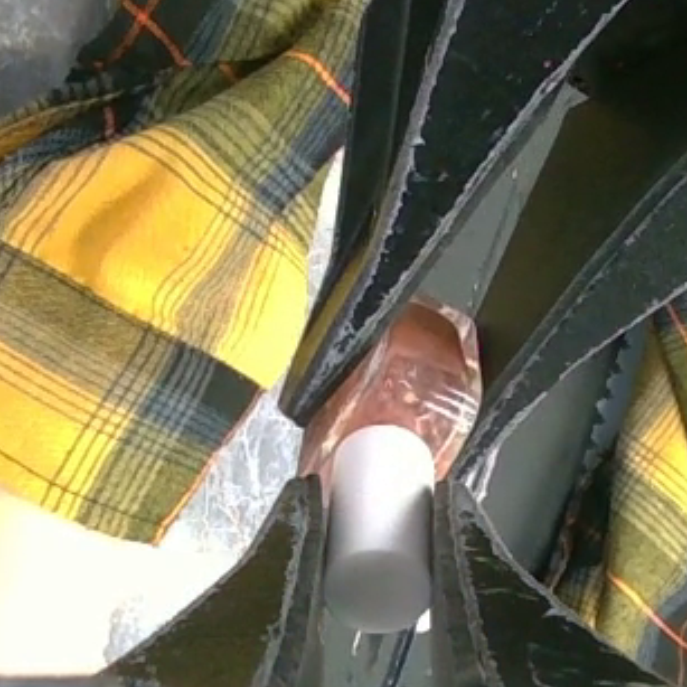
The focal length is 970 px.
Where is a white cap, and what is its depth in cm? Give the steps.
Location: (377, 585)
Edge pixels: (377, 632), (381, 426)
Size in the image = sqrt((381 - 377)^2 + (632 - 426)^2) = 206 px
Real size: about 3.0 cm
Distance = focal length * real size / size in the image = 970 * 3.0 / 206 = 14.1 cm
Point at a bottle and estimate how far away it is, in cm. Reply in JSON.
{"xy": [383, 439], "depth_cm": 14.8}
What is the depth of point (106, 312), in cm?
24.4
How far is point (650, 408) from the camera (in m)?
0.377
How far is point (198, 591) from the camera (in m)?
0.323
